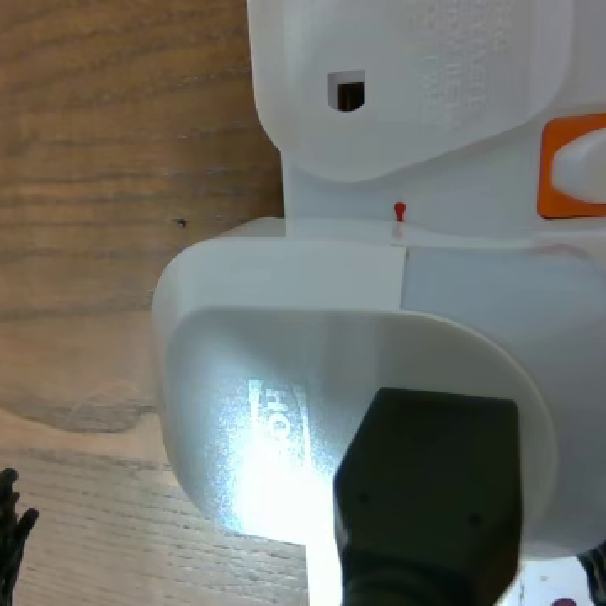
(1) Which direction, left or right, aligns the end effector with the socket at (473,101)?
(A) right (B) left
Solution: (A) right
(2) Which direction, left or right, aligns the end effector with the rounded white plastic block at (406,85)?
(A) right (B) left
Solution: (A) right
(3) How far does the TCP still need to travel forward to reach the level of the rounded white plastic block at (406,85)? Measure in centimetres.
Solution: 1.9 cm.
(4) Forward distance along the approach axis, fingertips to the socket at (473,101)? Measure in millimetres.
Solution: 16 mm.
